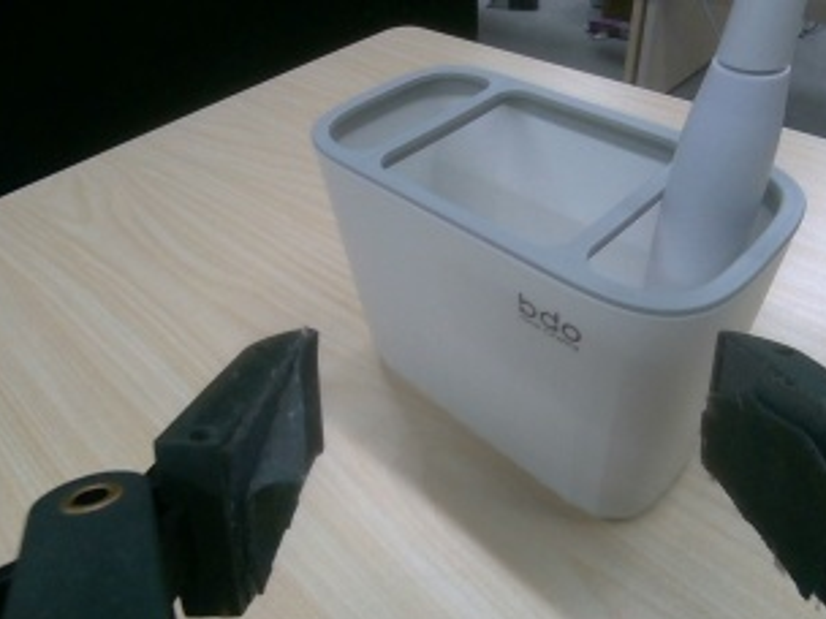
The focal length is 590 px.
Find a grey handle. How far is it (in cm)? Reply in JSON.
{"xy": [718, 150], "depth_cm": 13.7}
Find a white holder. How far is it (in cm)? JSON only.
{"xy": [523, 327], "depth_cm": 16.5}
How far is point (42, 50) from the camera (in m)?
0.710
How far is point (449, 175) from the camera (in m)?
0.243
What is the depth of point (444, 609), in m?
0.198
